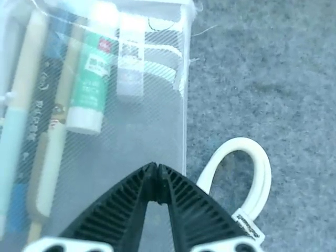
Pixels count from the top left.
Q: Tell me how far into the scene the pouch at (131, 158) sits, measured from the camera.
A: roughly 13.8 cm
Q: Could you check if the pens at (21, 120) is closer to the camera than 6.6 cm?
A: no
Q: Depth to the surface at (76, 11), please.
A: roughly 15.1 cm
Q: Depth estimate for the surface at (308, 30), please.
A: roughly 18.1 cm
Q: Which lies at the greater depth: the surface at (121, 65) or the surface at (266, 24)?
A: the surface at (266, 24)
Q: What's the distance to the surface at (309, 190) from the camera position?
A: roughly 15.6 cm
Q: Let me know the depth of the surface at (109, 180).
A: roughly 13.4 cm
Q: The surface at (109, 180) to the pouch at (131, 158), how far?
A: roughly 1.7 cm
